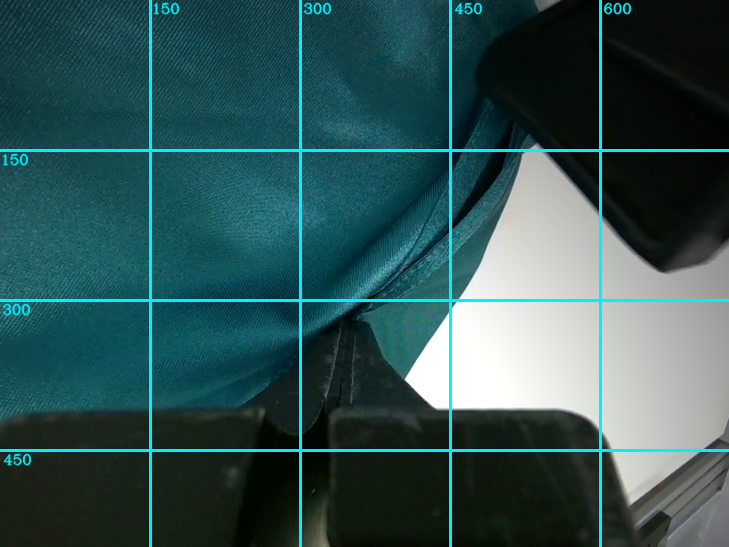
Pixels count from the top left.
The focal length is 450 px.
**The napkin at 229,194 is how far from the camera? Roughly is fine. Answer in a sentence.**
The distance between the camera and the napkin at 229,194 comes out to 0.12 m.

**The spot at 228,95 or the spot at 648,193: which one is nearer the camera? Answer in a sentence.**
Out of the spot at 228,95 and the spot at 648,193, closest to the camera is the spot at 648,193.

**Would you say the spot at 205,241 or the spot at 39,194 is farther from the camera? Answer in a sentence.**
Of the pair the spot at 205,241 and the spot at 39,194, the one farther out is the spot at 205,241.

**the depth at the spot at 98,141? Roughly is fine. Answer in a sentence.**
Measured from the camera, the spot at 98,141 is 0.10 m away.

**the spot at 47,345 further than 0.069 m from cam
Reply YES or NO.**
YES.

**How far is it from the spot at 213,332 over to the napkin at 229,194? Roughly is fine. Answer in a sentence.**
Measured point to point, the spot at 213,332 and the napkin at 229,194 are 0.04 m apart.

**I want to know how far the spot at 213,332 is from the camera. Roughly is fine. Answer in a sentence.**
From the lens, the spot at 213,332 is about 0.13 m away.

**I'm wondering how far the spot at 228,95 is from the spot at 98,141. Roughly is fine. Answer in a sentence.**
The distance of the spot at 98,141 from the spot at 228,95 is about 0.03 m.

